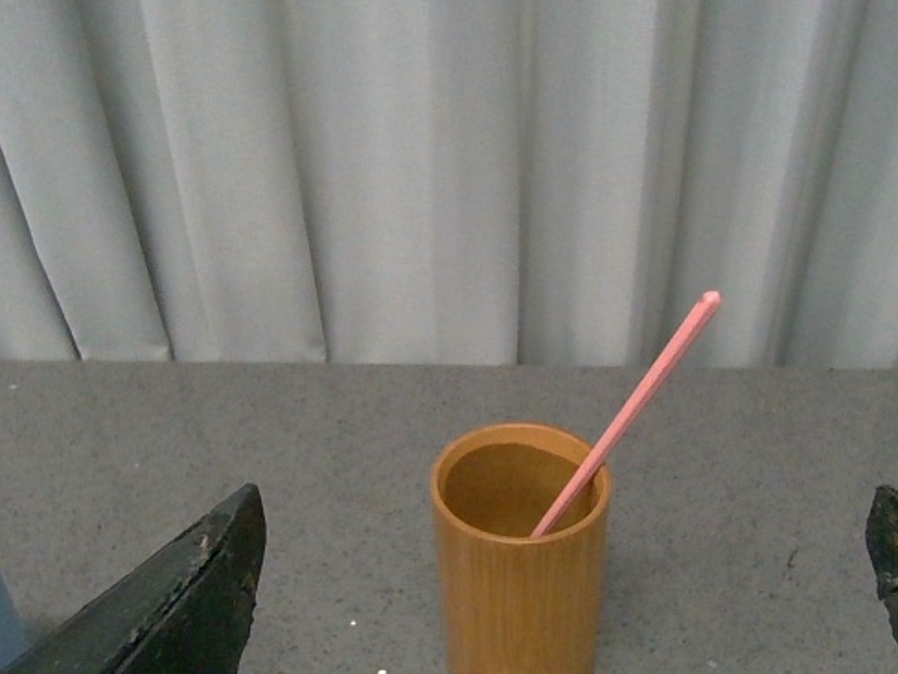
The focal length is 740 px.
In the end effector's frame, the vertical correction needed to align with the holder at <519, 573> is 17 cm down.
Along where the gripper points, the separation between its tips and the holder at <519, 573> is 14 cm.
